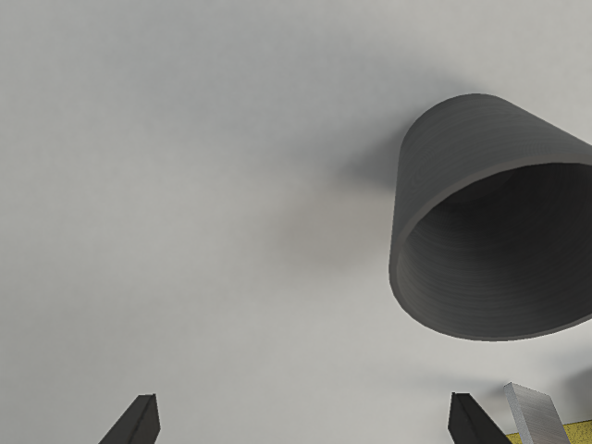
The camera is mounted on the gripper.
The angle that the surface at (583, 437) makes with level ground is 90 deg.
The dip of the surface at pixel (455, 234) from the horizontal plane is 80 deg.
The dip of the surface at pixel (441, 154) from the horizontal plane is 81 deg.
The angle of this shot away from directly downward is 39 deg.
